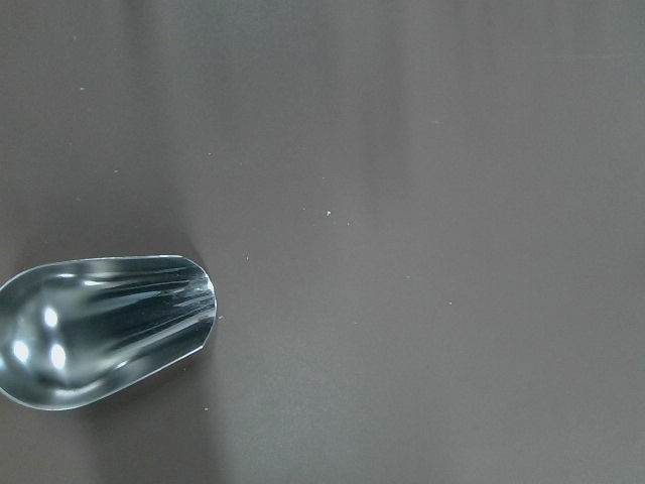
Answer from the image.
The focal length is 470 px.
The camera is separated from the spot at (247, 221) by 0.357 m.
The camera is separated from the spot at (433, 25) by 0.364 m.
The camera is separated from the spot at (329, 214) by 0.362 m.
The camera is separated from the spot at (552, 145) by 0.376 m.
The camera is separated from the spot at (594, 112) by 0.378 m.
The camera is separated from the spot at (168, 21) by 0.345 m.
